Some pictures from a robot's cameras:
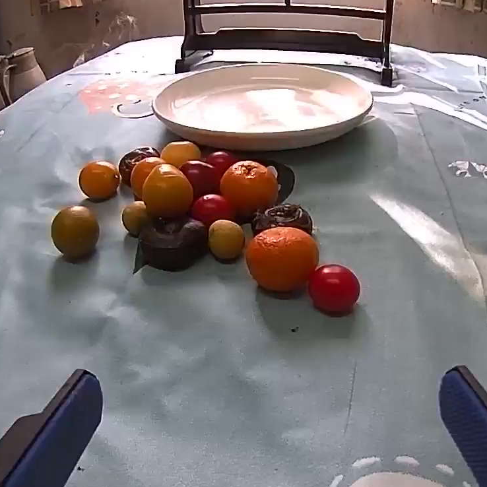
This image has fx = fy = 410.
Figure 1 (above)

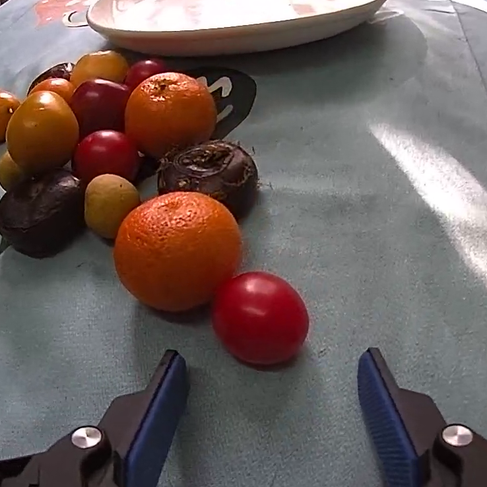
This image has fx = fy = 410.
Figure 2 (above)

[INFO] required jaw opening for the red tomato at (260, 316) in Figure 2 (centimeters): 3
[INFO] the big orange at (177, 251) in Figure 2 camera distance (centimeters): 12
